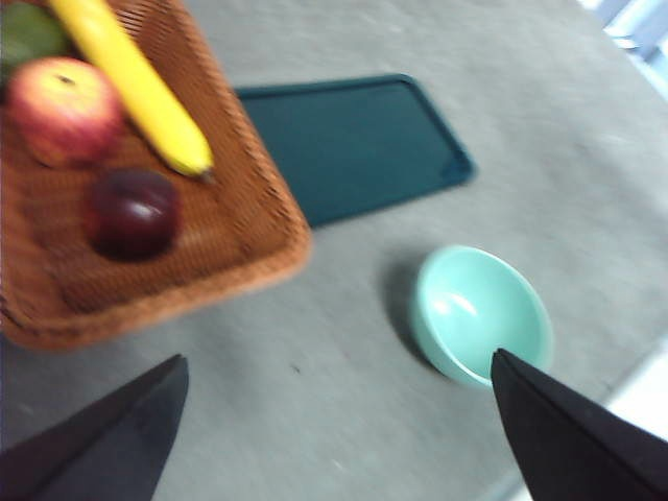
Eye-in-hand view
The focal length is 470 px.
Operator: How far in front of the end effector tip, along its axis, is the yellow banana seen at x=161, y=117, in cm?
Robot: 27.0 centimeters ahead.
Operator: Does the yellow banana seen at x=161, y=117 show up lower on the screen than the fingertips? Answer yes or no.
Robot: No.
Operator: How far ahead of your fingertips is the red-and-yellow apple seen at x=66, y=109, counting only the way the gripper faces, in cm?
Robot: Around 21.4 centimeters to go.
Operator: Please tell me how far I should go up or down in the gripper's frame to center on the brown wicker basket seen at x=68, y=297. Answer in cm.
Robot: For the arm to point straight at the brown wicker basket seen at x=68, y=297, its up/down shift in the gripper frame is 6.9 centimeters down.
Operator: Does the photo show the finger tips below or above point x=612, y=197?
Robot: In the photo, the finger tips are below point x=612, y=197.
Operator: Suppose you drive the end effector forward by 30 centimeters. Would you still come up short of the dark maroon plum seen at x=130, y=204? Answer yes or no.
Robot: no
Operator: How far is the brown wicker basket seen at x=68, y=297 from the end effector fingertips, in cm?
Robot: Around 26.4 centimeters, I'd say.
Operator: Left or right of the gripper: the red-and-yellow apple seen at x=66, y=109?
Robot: The answer is left.
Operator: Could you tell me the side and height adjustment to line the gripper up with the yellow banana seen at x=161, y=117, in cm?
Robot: 13.8 centimeters to the left and 3.9 centimeters up to line up with the yellow banana seen at x=161, y=117.
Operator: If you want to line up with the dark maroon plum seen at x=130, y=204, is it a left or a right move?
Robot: Confirmed: left.
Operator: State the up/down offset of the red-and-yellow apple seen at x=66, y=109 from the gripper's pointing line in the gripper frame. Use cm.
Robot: Looks like 4.9 centimeters up.
